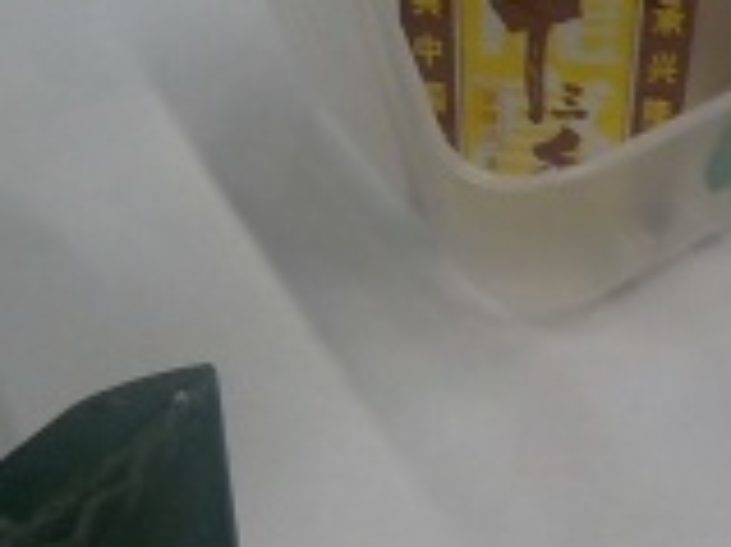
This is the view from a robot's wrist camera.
What's the depth to pixel [475, 241]? In inches, please. No need to be exact. 8 inches.
In this photo, does pixel [572, 512] lie less than 10 inches from the point the shot was taken from? Yes.
Quick sanity check: pixel [553, 20] more than 3 inches out from the camera? Yes.
Depth of pixel [264, 402] from the viewer? In inches, please. No need to be exact. 9 inches.
Pixel [471, 66] is how far from the camera? In inches, please. No need to be exact. 8 inches.
